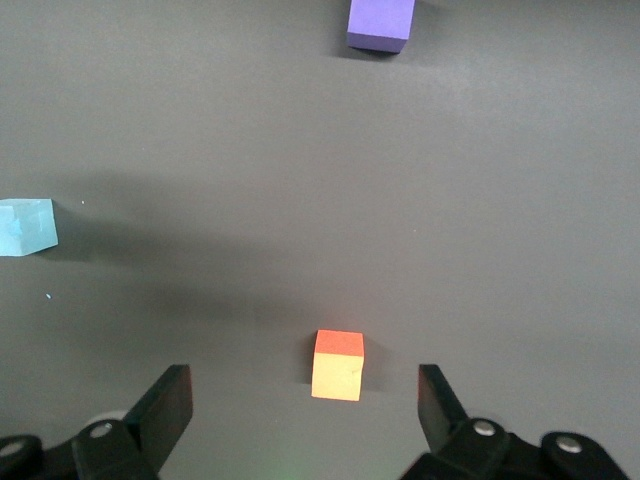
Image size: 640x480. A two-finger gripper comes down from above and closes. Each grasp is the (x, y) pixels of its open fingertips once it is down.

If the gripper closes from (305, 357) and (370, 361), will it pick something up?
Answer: Yes

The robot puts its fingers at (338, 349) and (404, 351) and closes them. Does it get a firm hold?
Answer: No

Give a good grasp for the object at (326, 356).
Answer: [[306, 359], [368, 366]]

